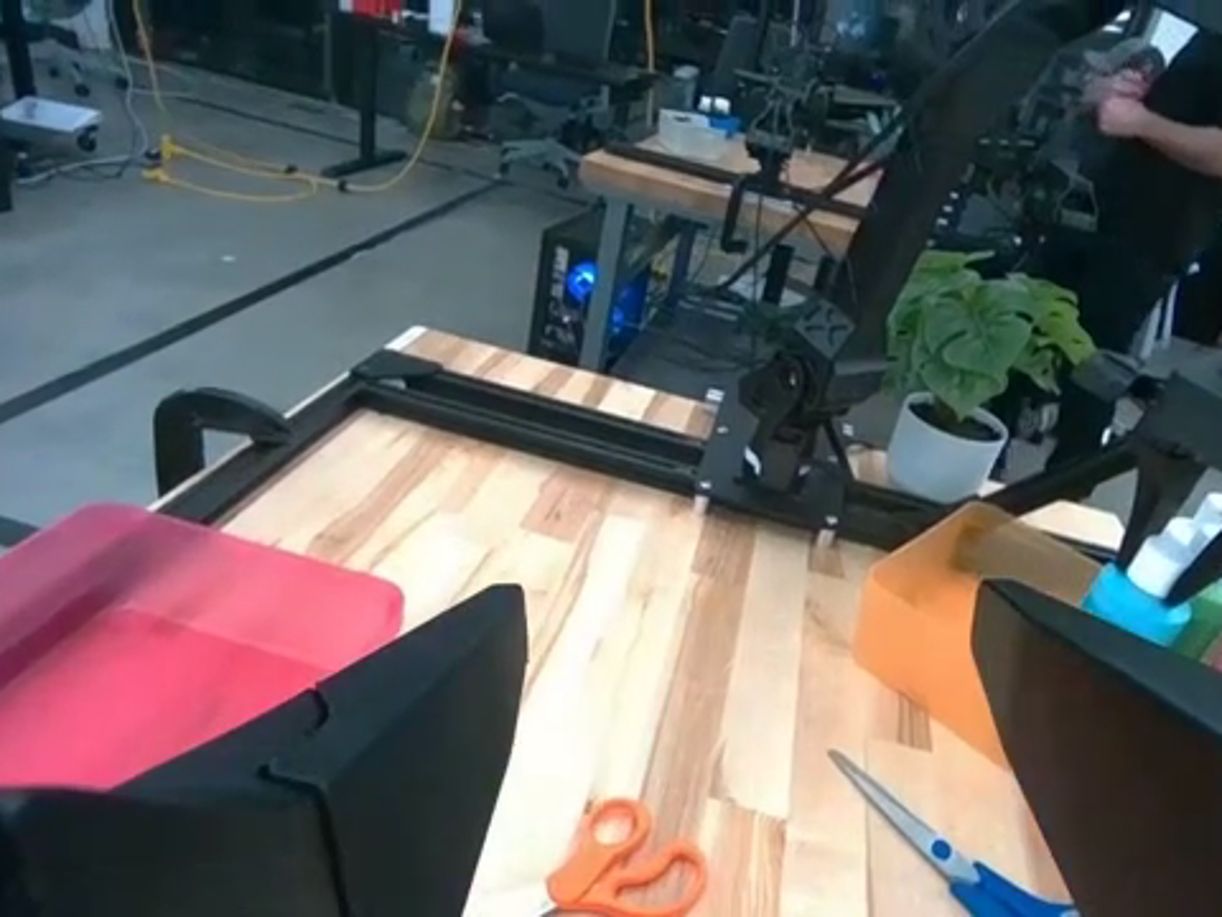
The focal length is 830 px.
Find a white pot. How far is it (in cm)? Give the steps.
Pixel: (943, 462)
Opposite edges: (892, 433), (991, 466)
Apparent size = √((991 - 892)² + (466 - 433)²) = 104 px
Real size ≈ 9.1 cm
Distance from the camera = focal length · real size / apparent size = 830 · 9.1 / 104 = 72.6 cm
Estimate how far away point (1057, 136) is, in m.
1.658
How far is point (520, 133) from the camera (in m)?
4.645
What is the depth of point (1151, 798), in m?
0.073
